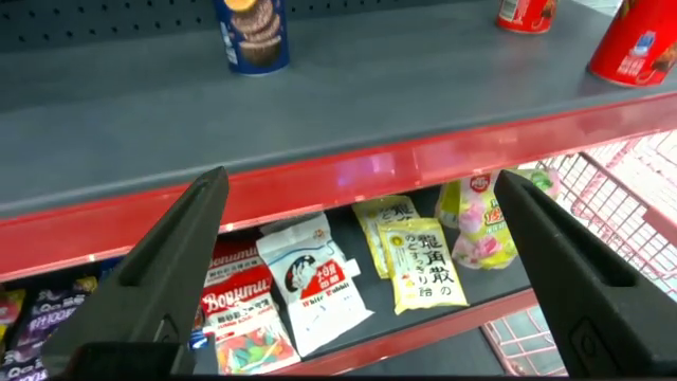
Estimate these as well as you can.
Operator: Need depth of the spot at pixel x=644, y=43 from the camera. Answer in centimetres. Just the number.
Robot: 32.2
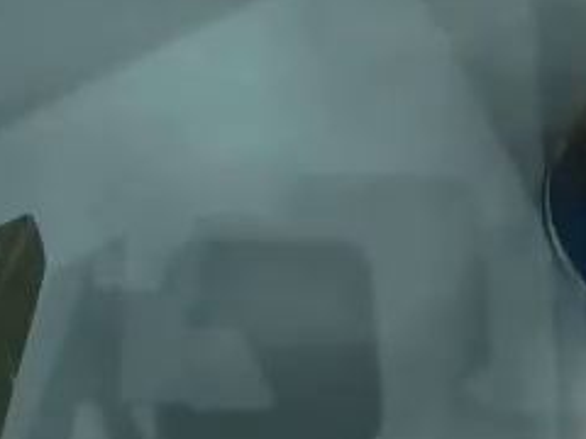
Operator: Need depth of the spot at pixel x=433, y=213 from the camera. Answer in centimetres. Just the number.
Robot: 18.4
